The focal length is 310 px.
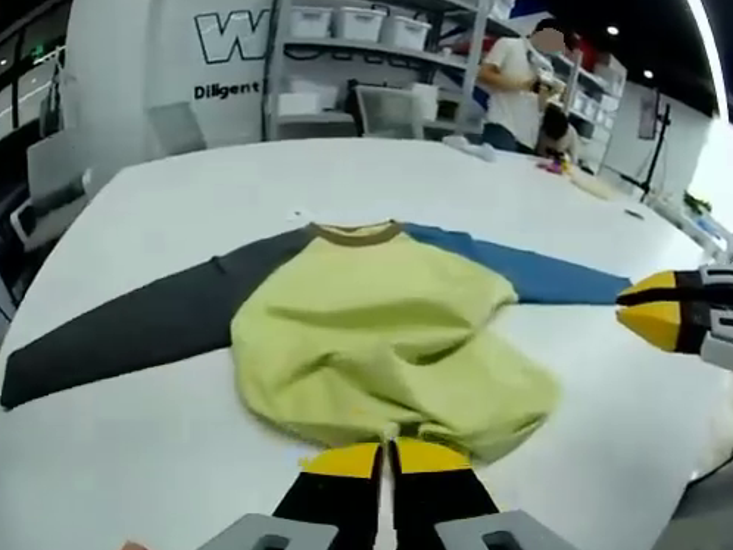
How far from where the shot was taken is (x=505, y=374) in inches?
9.25

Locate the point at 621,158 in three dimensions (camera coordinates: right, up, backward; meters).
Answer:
(3.502, 1.755, -3.058)

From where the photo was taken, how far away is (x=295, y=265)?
0.339 m

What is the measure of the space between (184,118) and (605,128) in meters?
4.816

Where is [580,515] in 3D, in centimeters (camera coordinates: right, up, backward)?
(15.2, -16.9, -13.2)

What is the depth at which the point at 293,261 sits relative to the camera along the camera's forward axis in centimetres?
34.7

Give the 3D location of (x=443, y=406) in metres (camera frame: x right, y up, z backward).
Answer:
(0.051, -0.087, -0.191)

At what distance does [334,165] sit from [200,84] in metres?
2.019

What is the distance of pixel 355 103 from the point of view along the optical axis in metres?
1.991

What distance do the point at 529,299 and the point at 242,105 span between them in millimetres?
2478

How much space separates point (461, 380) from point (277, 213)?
1.178 ft

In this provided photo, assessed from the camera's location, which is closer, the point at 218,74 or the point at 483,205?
the point at 483,205

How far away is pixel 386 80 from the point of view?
2.389m

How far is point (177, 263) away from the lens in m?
0.334

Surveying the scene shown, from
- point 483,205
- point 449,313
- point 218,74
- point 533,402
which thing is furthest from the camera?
point 218,74

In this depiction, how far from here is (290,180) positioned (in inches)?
23.16

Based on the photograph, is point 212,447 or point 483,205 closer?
point 212,447

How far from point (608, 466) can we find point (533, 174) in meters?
1.037

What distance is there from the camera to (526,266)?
15.77 inches

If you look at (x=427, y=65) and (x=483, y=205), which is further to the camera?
(x=427, y=65)

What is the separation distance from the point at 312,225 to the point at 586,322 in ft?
1.222

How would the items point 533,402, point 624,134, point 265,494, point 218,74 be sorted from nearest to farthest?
point 265,494, point 533,402, point 218,74, point 624,134

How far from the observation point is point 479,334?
0.864 ft
